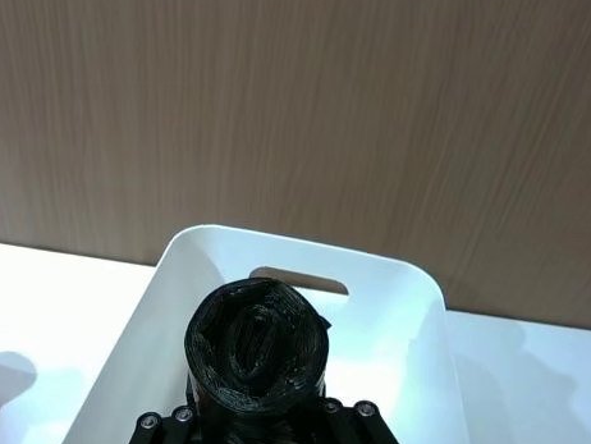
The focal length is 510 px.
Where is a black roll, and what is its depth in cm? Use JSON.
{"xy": [257, 346], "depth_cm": 13.2}
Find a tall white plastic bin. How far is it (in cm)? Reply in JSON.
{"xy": [390, 356], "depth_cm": 39.3}
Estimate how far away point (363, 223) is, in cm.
45.6
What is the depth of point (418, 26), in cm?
35.5
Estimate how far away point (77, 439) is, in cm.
25.0
